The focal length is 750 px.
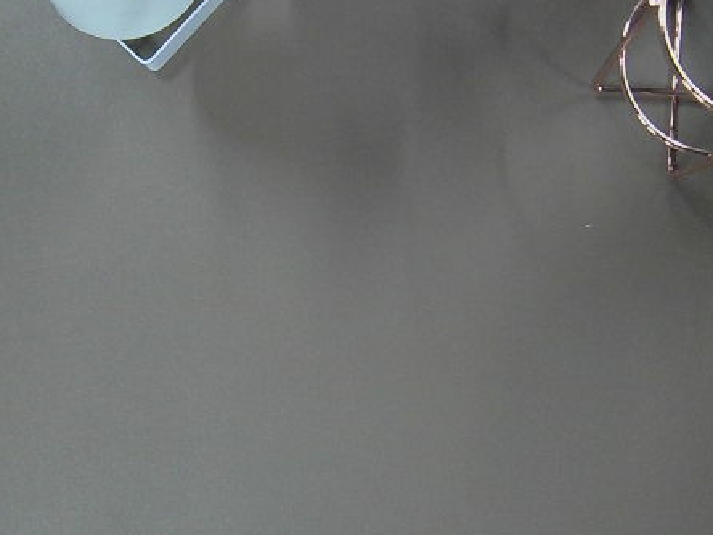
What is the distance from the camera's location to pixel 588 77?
1.300 ft

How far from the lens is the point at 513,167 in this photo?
1.304ft

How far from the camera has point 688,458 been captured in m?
0.384

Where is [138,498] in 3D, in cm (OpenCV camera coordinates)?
(-11.8, 12.6, 40.7)

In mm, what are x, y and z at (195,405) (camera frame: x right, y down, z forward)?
(-88, 75, 407)

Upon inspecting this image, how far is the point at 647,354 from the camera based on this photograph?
1.272 ft

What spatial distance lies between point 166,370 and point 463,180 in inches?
7.53

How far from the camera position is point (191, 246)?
1.346ft

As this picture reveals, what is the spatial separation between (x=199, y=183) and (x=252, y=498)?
173mm

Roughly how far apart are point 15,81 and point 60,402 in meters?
0.183

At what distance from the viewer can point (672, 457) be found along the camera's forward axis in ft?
1.262

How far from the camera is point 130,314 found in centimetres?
41.2

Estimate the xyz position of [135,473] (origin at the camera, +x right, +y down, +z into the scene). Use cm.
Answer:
(-12.0, 11.2, 40.8)

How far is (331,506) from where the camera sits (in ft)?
1.307

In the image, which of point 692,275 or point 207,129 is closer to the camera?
point 692,275

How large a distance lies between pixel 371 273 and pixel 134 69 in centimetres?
17.6

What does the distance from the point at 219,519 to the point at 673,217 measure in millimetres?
289

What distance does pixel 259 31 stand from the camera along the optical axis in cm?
41.2

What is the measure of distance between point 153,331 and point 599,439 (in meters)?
0.245
